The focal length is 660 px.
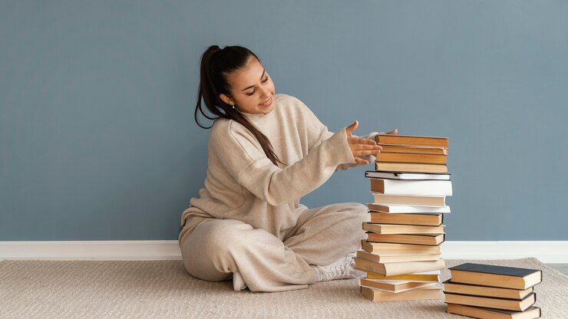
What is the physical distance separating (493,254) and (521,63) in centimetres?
74

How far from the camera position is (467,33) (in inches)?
98.3

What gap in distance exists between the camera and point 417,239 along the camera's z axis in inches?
72.0

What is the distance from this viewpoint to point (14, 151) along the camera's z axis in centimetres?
254

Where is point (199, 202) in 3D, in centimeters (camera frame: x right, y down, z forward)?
(-29, 15, 226)

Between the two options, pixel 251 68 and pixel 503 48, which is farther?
pixel 503 48

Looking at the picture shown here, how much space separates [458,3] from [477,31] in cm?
13

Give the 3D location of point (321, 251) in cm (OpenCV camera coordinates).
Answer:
(12, 30, 212)

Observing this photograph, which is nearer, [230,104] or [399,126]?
[230,104]

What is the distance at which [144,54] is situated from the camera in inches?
99.0

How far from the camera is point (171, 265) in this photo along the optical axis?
2.39 metres

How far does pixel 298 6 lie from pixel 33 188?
4.07 ft

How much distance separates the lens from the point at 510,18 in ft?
8.18

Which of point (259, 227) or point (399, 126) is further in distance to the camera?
point (399, 126)

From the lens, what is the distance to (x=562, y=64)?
251 centimetres

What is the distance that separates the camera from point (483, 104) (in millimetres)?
2508

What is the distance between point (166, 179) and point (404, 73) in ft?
3.28

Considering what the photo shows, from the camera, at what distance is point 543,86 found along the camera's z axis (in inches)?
98.8

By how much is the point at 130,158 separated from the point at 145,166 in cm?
7

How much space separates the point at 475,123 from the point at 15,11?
1808 millimetres

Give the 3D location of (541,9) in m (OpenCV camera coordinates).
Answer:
(0.98, -0.57, 2.49)
